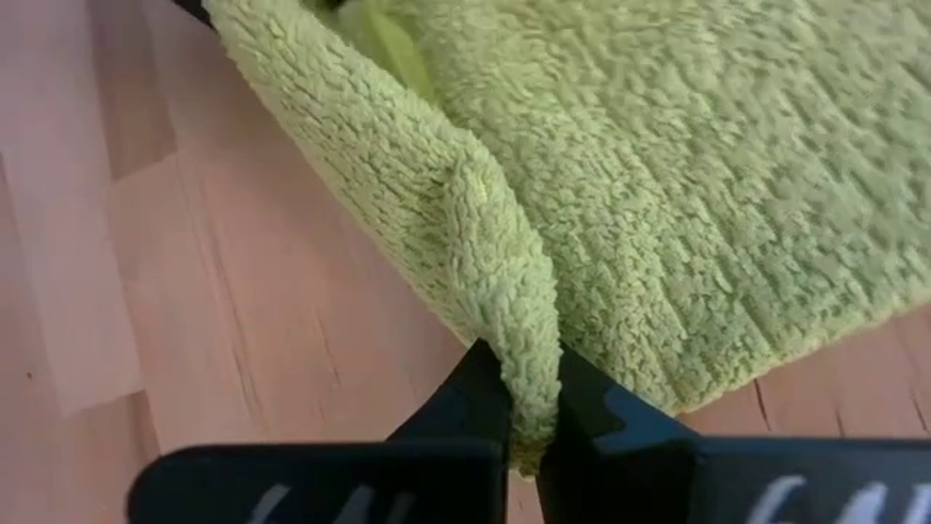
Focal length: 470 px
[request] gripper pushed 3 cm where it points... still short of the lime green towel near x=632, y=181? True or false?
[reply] false
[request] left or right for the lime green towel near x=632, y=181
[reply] right
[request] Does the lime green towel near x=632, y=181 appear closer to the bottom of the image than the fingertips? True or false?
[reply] false
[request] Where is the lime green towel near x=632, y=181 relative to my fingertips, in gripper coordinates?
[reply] 2.8 cm to the right / 3.5 cm up / 1.4 cm forward
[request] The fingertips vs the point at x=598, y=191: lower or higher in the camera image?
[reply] lower
